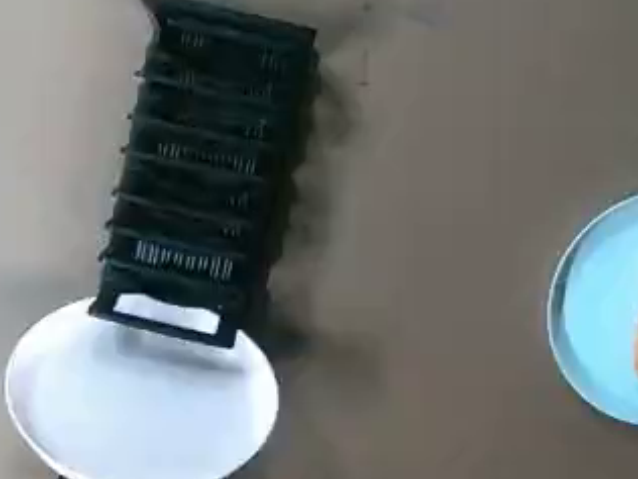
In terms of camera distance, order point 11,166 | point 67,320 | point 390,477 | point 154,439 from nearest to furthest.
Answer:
point 154,439 < point 67,320 < point 11,166 < point 390,477

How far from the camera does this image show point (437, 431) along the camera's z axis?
0.636 meters

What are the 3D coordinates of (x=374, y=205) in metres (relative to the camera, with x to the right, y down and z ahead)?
(0.042, -0.026, 0.612)

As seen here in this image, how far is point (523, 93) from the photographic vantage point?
60.7cm

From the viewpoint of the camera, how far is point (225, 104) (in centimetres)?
56.4

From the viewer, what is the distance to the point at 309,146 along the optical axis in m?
0.604

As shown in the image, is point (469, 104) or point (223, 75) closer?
point (223, 75)

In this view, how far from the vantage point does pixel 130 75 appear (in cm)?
59.1

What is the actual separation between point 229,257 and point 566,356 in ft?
0.907

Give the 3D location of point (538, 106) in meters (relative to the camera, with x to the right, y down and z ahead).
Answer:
(0.164, -0.101, 0.608)

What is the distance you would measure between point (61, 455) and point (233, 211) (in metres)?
0.208

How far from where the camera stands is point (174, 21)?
54.8 cm

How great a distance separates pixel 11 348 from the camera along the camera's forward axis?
611 mm

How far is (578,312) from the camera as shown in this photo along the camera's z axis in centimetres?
62.5

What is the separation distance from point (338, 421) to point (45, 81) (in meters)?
0.352

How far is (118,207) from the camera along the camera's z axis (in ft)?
1.850

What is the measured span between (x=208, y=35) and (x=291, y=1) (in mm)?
75

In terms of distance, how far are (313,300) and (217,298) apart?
0.278 feet

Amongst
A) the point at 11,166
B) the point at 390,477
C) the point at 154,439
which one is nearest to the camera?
the point at 154,439

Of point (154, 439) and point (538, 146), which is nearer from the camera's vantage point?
point (154, 439)

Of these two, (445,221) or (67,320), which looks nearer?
(67,320)

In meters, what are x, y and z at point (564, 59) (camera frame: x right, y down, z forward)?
(0.183, -0.135, 0.605)

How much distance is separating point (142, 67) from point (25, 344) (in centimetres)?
21.3
